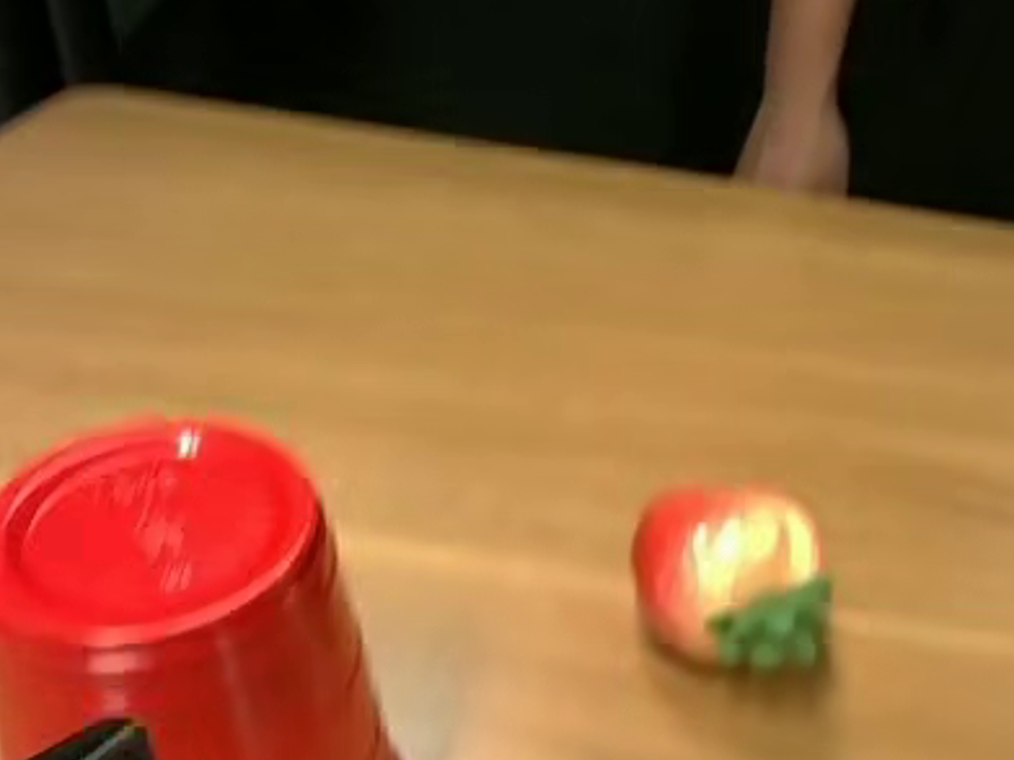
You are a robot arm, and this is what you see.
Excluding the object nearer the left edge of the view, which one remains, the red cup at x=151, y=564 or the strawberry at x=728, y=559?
the strawberry
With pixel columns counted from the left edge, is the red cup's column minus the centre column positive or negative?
negative
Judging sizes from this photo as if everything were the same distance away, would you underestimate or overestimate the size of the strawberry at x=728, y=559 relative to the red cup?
underestimate
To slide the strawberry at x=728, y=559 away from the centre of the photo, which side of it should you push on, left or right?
left
